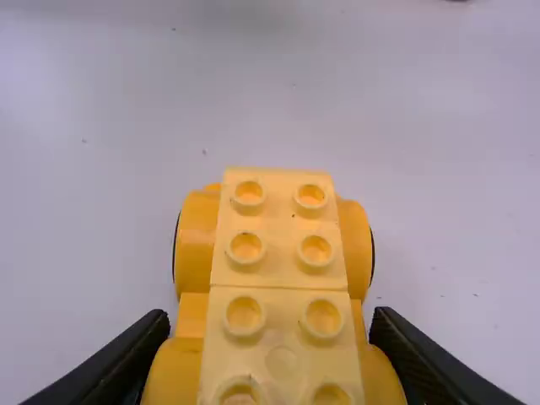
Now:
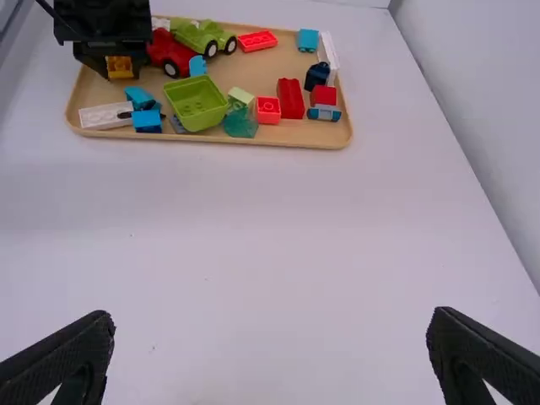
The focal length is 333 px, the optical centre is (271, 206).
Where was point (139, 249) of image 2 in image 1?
[179, 34]
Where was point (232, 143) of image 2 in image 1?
out of view
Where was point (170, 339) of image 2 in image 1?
[230, 135]
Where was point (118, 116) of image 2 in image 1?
out of view
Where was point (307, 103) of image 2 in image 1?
out of view
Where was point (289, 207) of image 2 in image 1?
[404, 26]
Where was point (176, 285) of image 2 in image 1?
[239, 74]
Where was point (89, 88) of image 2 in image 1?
out of view
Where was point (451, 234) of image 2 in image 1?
out of view
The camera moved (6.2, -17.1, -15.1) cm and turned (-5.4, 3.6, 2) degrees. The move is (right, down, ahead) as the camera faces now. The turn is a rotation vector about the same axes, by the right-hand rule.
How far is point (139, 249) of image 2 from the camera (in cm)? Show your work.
In image 1: (179, 34)
Lens distortion: small
Without the rotation = (179, 34) rotated by (5.4, -3.6, -2) degrees = (143, -8)
Parallax in y = -8 − 249 = -257 px
Pixels from centre = -8 − 206 = -214 px
Depth = (focal length × move down − pixels from centre × move ahead) ÷ parallax = (333 × (-17.1) − (-214) × (-15.1)) ÷ (-257) = (-5694.3 − 3231.4) ÷ (-257) = -8925.7 ÷ (-257) = 34.7 cm
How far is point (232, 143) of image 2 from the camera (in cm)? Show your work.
In image 1: out of view, so can't triangulate
Estimated depth ≈ 43.8 cm
